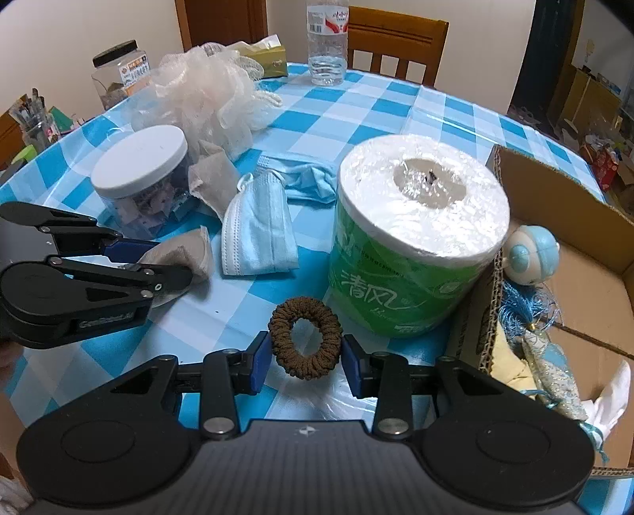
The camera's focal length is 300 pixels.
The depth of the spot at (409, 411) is 7 centimetres.
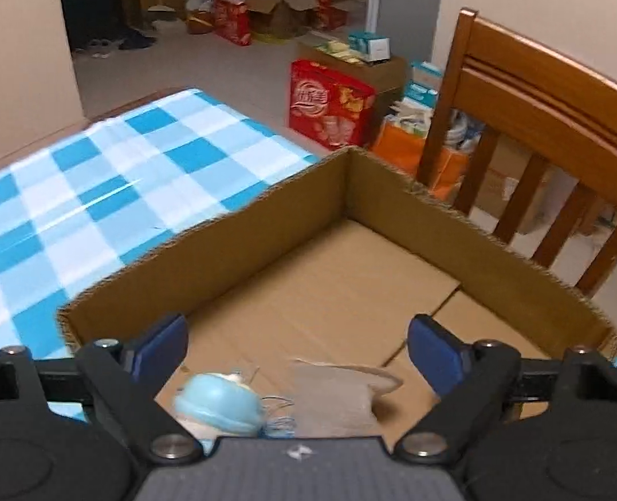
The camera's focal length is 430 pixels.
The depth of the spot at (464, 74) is 56 centimetres.
